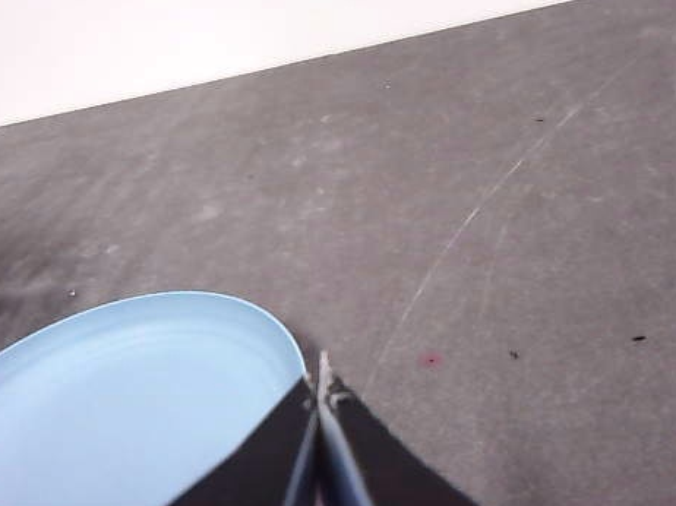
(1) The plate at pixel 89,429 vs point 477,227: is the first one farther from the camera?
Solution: No
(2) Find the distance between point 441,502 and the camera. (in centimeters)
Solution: 8.3 cm
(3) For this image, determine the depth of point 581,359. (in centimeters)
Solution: 29.1 cm
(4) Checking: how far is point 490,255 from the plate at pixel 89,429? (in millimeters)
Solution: 229 mm
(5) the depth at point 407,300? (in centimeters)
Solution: 35.4 cm
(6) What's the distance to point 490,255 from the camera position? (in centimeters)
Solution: 37.1 cm
